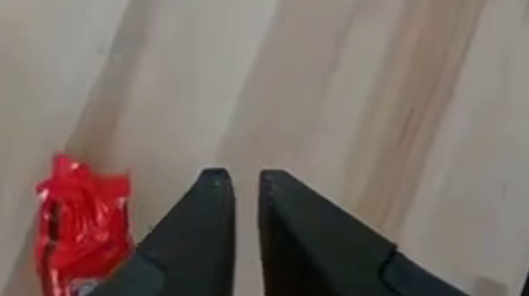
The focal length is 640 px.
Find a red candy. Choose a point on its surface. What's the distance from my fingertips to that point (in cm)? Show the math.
Where the fingertips would meet: pixel (248, 196), depth ≈ 11.0 cm
Red candy: pixel (85, 245), depth ≈ 18.7 cm
Ahead = object depth - fingertip depth = 18.7 - 11.0 = 7.7 cm
Right of the fingertips ≈ -4.0 cm
Down from the fingertips ≈ 2.8 cm
Total distance = √(ahead² + right² + down²) = √(7.7² + (-4.0)² + 2.8²) = 9.1 cm
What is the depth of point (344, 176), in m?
0.226
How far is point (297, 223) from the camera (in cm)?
8.3
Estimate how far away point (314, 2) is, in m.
0.221
